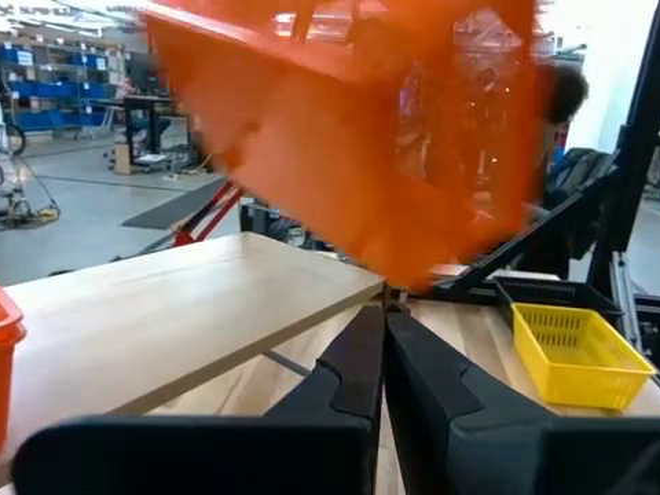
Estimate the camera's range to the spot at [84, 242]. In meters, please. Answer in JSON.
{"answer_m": 3.03}
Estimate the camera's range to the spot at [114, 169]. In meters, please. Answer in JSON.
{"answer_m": 5.10}
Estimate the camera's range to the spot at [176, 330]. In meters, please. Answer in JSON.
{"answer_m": 0.30}
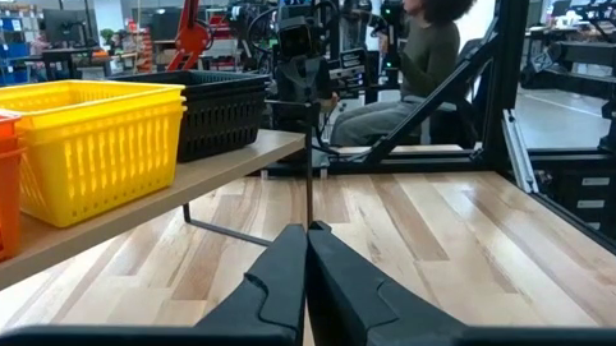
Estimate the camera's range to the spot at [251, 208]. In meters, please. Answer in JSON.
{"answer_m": 0.62}
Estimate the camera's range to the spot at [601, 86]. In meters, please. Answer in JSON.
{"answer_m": 0.81}
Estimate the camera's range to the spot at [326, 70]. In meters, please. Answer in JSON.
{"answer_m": 0.59}
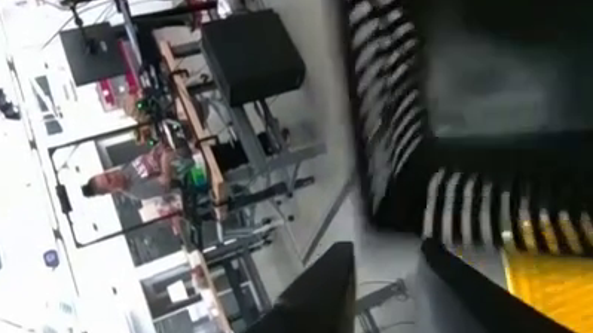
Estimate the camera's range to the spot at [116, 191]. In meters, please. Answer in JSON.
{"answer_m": 4.02}
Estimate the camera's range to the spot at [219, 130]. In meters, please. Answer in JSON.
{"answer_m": 3.67}
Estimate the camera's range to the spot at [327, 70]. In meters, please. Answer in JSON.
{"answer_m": 2.92}
